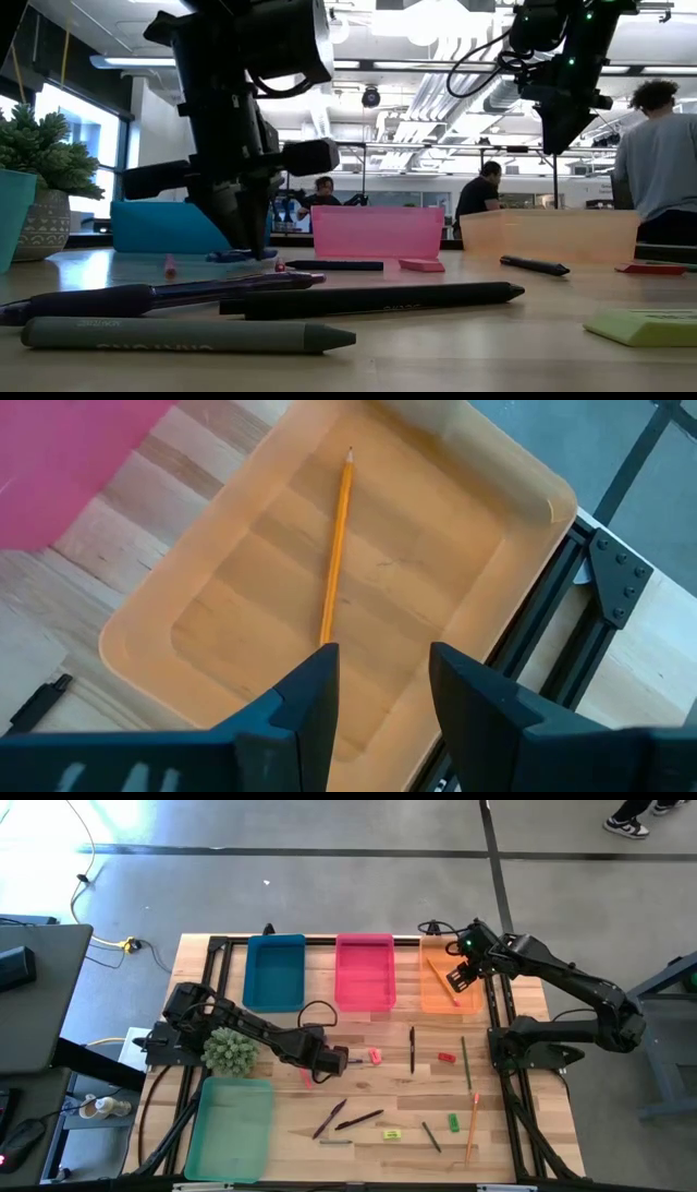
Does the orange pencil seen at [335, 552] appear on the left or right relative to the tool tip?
left

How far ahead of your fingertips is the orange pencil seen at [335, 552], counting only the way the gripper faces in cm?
16.6

